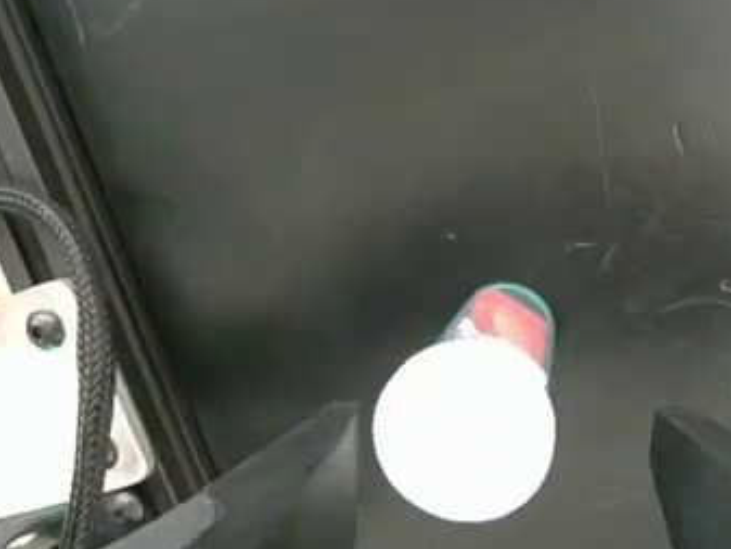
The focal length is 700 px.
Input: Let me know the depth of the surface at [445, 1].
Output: 15.6 centimetres
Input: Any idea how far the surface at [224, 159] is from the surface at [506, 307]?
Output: 7.9 centimetres
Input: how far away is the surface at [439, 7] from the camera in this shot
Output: 15.6 centimetres
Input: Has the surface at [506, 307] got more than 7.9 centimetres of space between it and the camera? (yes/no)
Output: Yes
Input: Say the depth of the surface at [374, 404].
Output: 18.0 centimetres
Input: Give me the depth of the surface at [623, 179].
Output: 15.1 centimetres
